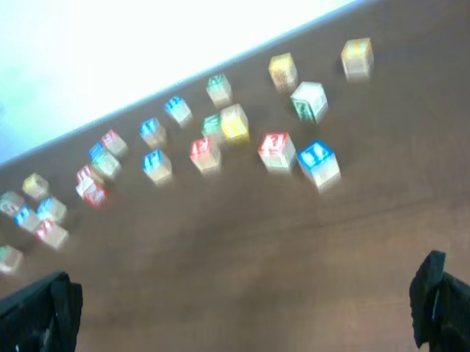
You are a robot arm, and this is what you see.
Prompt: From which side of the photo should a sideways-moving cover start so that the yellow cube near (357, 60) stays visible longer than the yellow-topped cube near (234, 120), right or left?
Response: Left

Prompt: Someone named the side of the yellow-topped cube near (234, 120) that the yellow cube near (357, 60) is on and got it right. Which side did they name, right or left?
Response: Right

